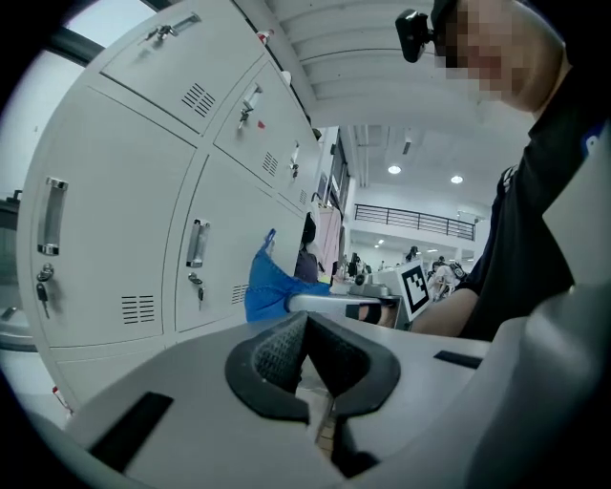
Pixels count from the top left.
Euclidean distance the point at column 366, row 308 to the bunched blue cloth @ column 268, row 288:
4.2 inches.
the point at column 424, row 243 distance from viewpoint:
188.0 inches.
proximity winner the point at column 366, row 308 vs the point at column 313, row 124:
The point at column 366, row 308.
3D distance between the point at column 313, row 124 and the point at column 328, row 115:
8.4 inches.
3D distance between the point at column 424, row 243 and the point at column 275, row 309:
261.1 inches.
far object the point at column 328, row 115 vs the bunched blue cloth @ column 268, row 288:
The point at column 328, row 115.
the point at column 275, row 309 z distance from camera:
5.3 inches.
